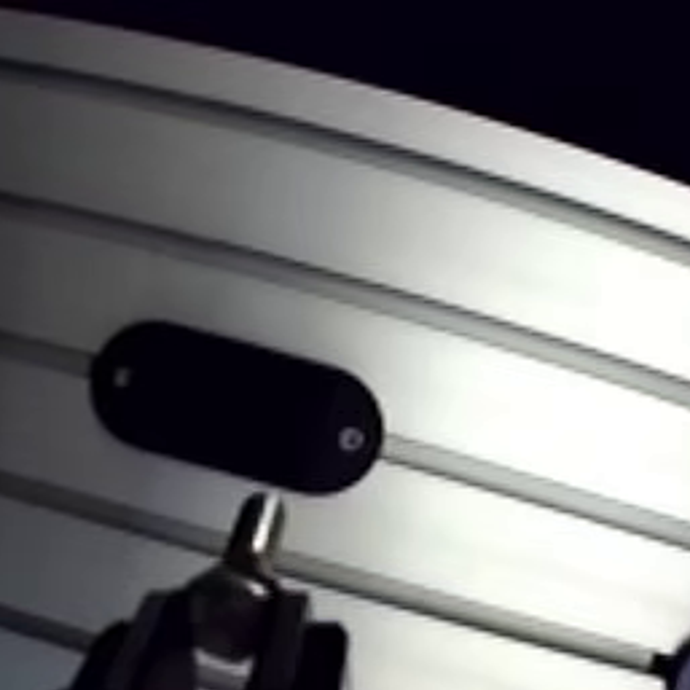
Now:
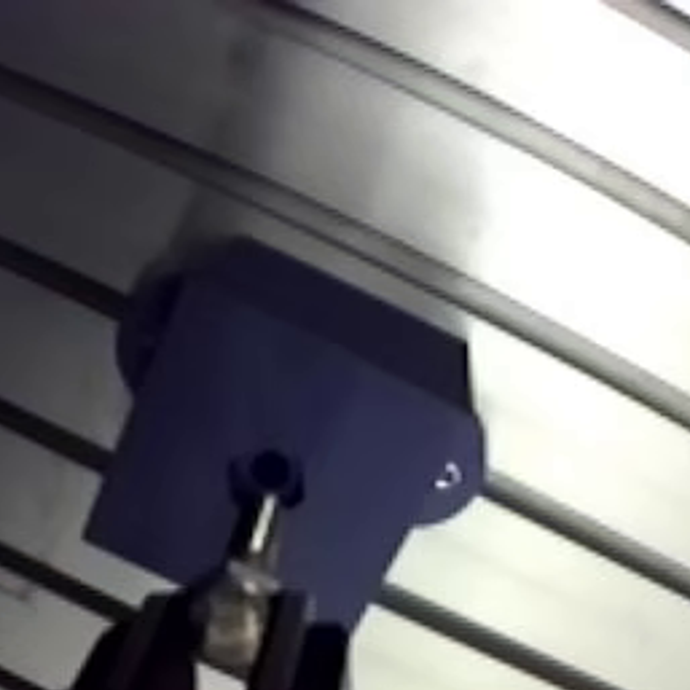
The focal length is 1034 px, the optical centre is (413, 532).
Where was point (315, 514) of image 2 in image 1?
out of view
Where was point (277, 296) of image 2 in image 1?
out of view
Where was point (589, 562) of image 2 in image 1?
out of view
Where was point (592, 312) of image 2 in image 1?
out of view
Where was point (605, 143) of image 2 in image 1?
out of view
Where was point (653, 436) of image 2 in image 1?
out of view
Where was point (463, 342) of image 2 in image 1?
out of view
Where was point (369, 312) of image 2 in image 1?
out of view
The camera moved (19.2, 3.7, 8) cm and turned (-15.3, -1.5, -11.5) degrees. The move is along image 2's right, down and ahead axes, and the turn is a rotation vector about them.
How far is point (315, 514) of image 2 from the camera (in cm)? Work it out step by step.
Match in image 1: out of view, so can't triangulate
Depth: about 24.9 cm
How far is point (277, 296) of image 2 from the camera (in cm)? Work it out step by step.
Match in image 1: out of view, so can't triangulate
Depth: about 24.9 cm
